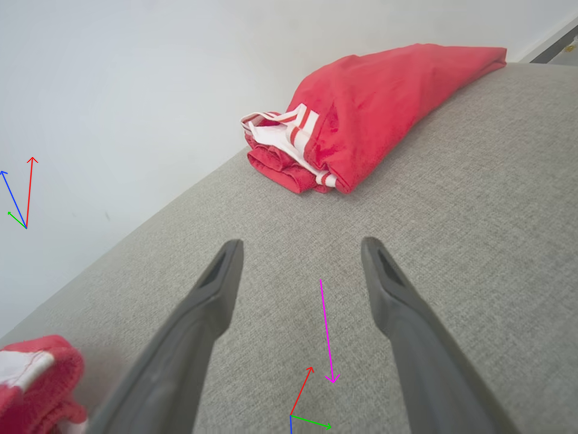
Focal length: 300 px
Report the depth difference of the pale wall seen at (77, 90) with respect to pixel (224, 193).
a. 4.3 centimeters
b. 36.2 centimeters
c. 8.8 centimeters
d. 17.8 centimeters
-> d.
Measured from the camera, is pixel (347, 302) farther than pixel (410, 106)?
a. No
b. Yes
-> a.
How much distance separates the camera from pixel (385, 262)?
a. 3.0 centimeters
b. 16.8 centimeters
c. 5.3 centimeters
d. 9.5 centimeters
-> d.
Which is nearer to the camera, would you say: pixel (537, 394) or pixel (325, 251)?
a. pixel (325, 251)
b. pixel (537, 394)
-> b.
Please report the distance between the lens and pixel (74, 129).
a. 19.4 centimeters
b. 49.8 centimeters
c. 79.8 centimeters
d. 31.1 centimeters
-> b.
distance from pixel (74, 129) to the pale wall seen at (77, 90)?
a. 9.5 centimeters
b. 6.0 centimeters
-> b.
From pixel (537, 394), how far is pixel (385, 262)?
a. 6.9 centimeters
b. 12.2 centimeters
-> a.
